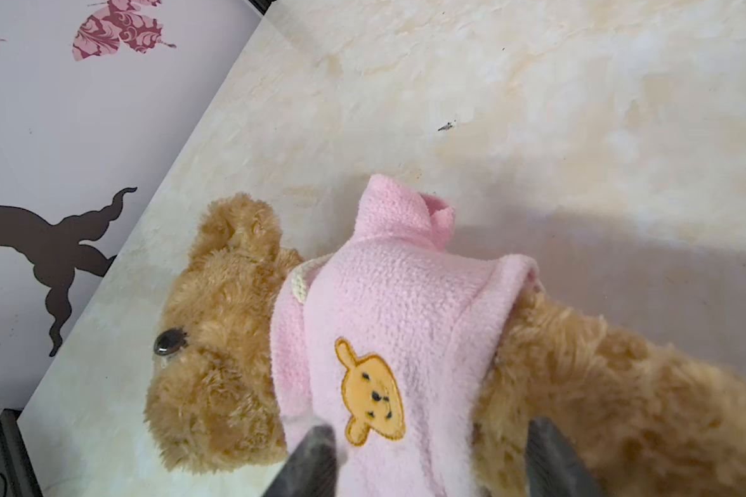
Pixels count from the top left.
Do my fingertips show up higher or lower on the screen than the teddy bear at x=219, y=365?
lower
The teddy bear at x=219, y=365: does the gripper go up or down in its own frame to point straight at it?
down
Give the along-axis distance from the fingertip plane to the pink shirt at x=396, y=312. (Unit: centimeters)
5.5
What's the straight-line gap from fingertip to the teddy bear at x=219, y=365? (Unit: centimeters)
14.7
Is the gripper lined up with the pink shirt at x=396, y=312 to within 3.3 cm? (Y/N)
Y
